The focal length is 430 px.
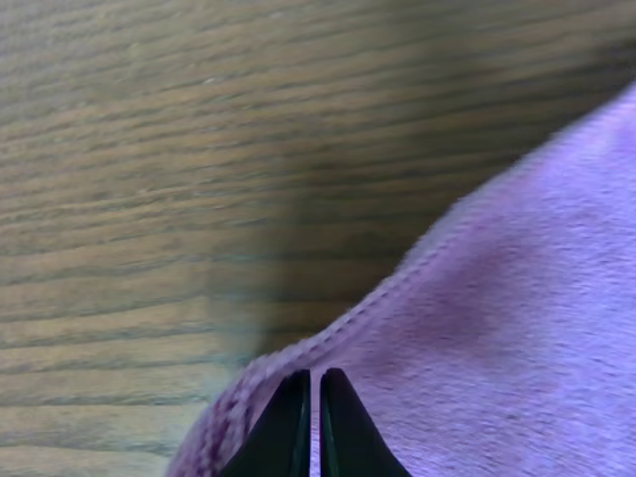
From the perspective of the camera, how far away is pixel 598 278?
0.114 m

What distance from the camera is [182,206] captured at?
140mm

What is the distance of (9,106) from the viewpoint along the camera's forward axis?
0.501 feet

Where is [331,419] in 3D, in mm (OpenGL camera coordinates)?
(2, -29, -69)

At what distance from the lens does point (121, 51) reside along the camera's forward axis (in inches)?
5.84

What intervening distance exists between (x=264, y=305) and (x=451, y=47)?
9.8 centimetres

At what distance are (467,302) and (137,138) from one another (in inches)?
4.63

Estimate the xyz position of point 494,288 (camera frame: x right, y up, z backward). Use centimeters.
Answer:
(4.8, -1.4, -11.9)

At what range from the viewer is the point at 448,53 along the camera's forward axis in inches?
5.22

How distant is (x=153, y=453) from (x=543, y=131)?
0.155 meters

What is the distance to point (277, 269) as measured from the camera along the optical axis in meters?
0.134

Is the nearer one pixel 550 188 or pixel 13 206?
pixel 550 188

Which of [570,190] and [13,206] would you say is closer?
[570,190]

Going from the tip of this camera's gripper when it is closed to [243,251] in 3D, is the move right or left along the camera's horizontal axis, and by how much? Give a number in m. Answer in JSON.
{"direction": "left", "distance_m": 0.021}

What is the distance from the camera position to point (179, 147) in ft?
0.466

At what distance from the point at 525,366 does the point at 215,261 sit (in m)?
0.095

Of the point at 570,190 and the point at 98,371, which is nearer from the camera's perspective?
the point at 570,190

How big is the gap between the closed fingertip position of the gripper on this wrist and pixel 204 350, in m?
0.052

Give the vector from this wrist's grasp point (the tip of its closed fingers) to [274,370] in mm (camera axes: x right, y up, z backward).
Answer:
(-10, -5, -31)

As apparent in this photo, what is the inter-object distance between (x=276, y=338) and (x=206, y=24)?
0.107 m

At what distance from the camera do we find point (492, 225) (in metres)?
0.120

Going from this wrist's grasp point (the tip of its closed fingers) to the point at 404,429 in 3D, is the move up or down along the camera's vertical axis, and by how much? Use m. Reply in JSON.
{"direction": "down", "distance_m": 0.020}

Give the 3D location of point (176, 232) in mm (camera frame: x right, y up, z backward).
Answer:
(-46, 2, -140)

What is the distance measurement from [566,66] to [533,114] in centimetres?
1.7

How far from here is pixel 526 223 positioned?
0.118 m
